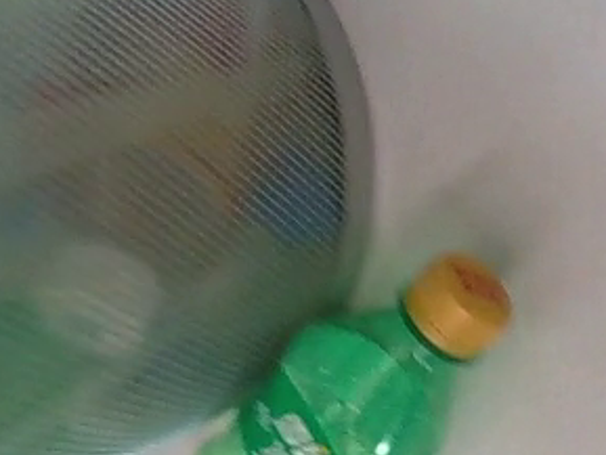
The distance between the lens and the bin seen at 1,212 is 7 inches.
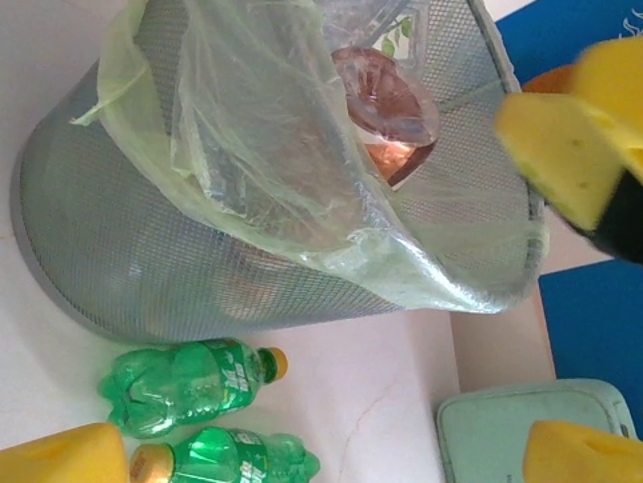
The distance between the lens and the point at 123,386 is 14 inches.
